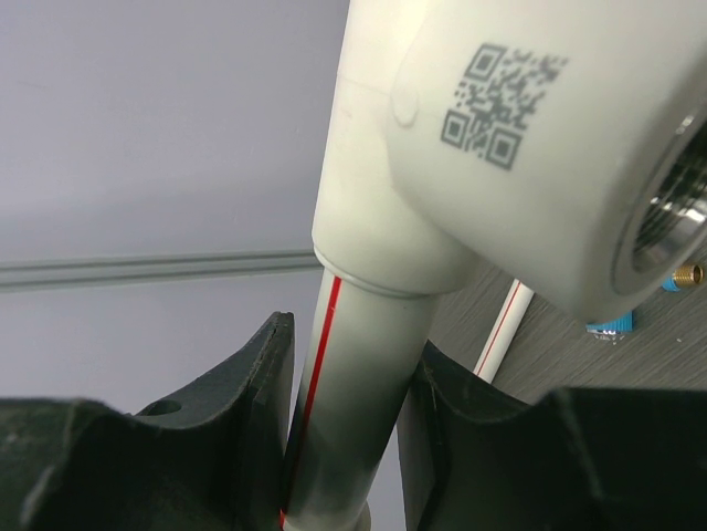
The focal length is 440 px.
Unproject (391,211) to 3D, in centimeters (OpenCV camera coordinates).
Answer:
(0.6, -1.0, 7.5)

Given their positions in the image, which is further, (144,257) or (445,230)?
(144,257)

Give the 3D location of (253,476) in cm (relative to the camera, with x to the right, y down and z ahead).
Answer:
(-1.9, 4.0, 8.2)

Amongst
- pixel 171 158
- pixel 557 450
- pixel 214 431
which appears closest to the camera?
pixel 557 450

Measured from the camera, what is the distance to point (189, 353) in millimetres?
605

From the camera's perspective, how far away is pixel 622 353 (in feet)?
1.343

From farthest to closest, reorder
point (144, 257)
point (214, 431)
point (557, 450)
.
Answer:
point (144, 257) → point (214, 431) → point (557, 450)

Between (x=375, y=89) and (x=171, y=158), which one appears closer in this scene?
(x=375, y=89)

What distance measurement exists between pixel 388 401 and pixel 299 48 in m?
0.514

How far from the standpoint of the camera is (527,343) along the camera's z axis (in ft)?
1.637

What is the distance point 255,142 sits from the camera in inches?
23.06

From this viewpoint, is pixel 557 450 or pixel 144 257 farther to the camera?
pixel 144 257

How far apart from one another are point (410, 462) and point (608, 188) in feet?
0.243

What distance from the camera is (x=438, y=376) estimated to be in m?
0.091

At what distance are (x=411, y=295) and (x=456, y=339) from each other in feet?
1.771

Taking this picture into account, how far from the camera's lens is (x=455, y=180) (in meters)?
0.061

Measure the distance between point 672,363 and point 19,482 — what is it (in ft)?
1.519

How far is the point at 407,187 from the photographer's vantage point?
70mm

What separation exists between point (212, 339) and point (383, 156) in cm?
61.2

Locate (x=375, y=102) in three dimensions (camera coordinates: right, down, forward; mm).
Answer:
(3, -27, 70)

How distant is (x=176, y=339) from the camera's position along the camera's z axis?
612 millimetres

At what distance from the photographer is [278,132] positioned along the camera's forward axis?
0.589 meters
